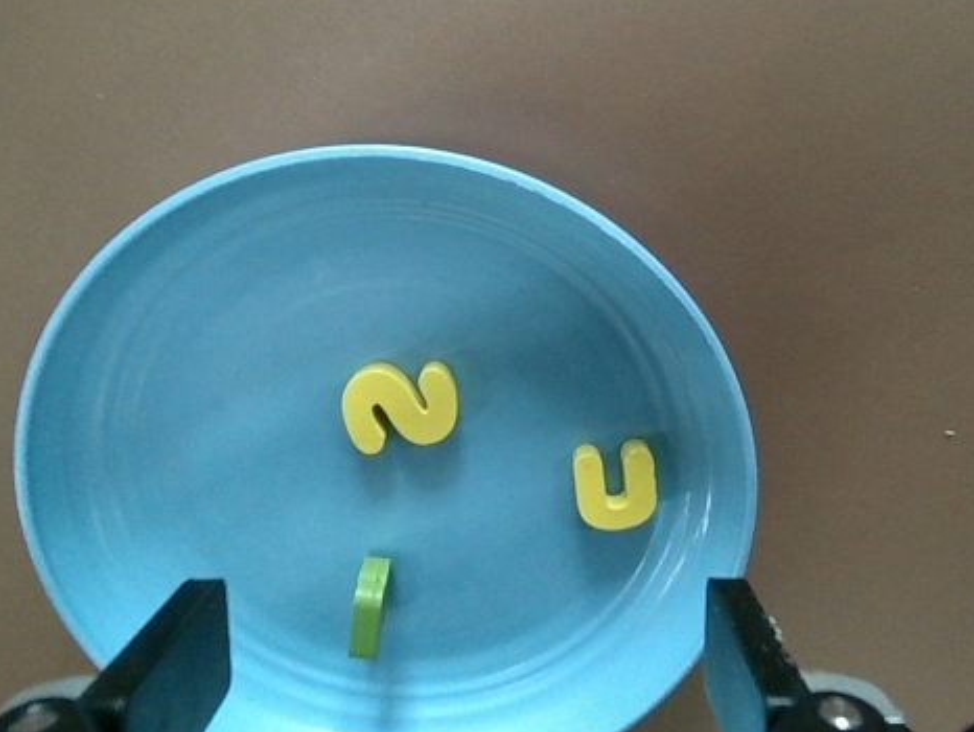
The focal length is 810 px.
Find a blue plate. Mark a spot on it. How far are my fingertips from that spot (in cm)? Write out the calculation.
Where the fingertips would meet: pixel (469, 595), depth ≈ 16.4 cm
Blue plate: pixel (187, 448), depth ≈ 22.9 cm
Ahead = object depth − fingertip depth = 22.9 − 16.4 = 6.5 cm
Right of the fingertips ≈ -8.4 cm
Down from the fingertips ≈ -1.7 cm
Straight-line distance = √(ahead² + right² + down²) = √(6.5² + (-8.4)² + (-1.7)²) = 10.8 cm
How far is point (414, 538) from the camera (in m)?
0.24
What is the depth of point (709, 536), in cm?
22.4
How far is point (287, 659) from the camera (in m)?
0.25
